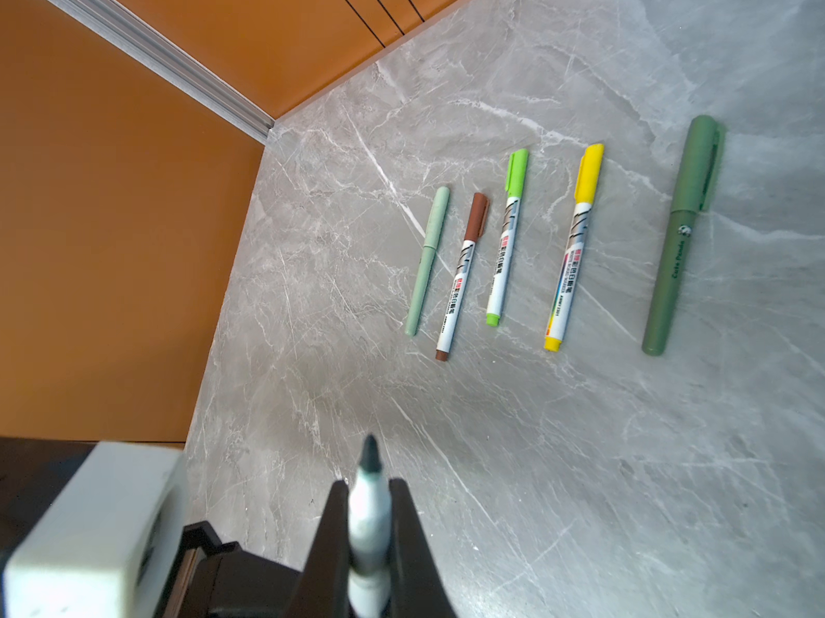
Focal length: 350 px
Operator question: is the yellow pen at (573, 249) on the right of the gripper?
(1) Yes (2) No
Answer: 1
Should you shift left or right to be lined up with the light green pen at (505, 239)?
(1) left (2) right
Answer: 2
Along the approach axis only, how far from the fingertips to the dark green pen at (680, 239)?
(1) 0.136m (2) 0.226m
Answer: 1
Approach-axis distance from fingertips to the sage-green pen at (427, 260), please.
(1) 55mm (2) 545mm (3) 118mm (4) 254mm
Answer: 4
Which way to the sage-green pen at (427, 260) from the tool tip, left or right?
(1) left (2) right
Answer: 2
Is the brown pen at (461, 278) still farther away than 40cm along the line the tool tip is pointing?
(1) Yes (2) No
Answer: 2
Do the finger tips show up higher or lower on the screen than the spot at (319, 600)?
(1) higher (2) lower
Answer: 1
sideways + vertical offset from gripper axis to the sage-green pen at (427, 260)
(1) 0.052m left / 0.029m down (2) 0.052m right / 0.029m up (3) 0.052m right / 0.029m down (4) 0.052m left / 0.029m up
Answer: 3
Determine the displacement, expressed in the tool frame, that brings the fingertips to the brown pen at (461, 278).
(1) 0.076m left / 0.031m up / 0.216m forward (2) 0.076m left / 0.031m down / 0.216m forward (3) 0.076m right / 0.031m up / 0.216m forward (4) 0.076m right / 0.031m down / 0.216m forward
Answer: 4
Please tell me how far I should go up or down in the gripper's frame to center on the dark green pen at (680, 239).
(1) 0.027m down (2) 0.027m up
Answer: 2
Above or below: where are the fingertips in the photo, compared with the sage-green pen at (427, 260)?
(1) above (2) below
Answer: 2
